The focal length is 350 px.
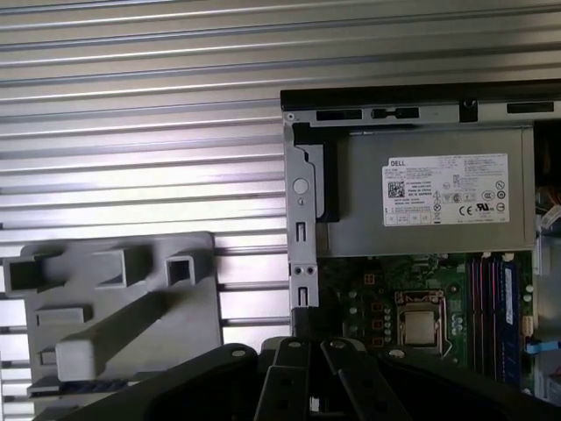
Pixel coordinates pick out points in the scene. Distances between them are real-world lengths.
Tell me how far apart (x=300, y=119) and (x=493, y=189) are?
0.417 feet

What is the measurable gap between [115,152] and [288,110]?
0.256 meters

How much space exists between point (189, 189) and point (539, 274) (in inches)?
15.04

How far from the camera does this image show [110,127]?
379 millimetres

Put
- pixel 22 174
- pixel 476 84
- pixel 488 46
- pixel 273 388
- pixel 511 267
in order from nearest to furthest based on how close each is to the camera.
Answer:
1. pixel 273 388
2. pixel 476 84
3. pixel 511 267
4. pixel 488 46
5. pixel 22 174

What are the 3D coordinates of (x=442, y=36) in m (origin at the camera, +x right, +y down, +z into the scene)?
(0.167, -0.184, 0.355)

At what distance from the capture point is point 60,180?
38.4 cm

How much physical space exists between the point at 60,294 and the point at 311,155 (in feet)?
1.113

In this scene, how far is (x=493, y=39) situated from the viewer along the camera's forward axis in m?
0.352

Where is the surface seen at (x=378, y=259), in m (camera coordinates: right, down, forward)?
(0.100, 0.046, 0.355)

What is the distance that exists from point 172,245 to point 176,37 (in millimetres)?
225

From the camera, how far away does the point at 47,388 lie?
36.1cm

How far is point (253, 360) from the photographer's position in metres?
0.106

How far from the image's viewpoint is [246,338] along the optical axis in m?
0.371

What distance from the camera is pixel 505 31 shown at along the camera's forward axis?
0.350m

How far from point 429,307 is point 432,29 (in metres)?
0.287

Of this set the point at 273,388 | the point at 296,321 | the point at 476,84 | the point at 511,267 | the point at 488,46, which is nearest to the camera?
the point at 273,388

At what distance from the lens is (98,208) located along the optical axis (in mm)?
383

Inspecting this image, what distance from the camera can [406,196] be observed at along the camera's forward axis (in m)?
0.215

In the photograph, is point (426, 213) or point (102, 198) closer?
point (426, 213)

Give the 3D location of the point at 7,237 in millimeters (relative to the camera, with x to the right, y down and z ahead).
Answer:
(-312, 26, 390)

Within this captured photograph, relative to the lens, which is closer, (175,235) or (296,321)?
(296,321)
